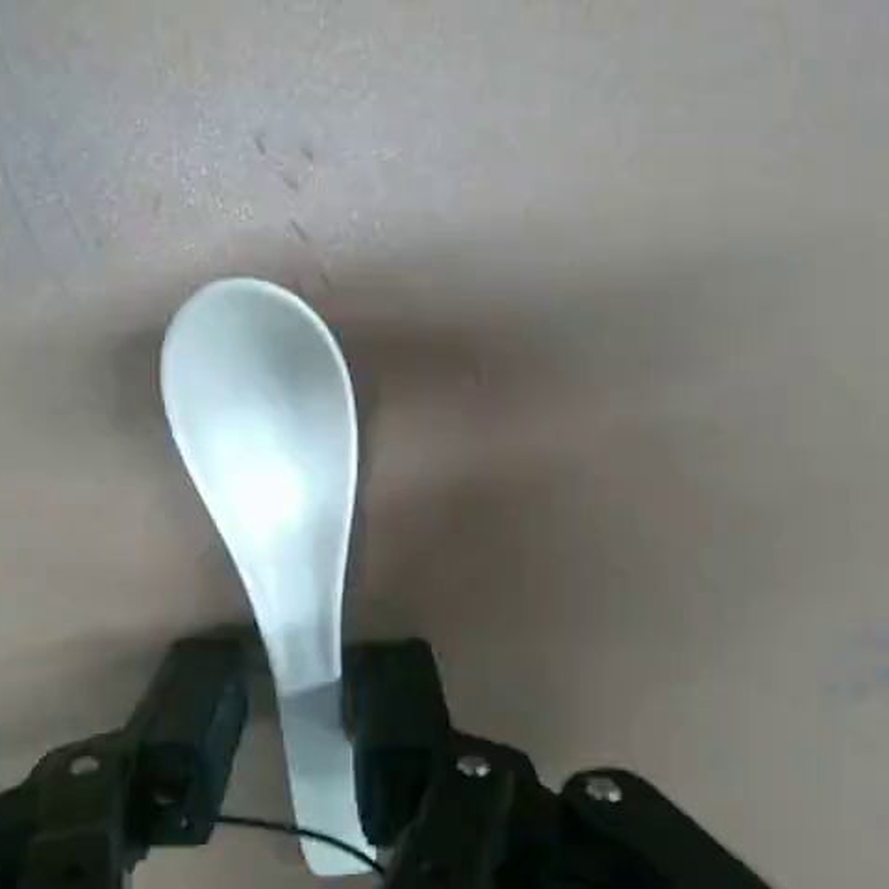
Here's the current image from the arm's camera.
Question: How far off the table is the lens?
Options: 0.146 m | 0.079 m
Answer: 0.146 m

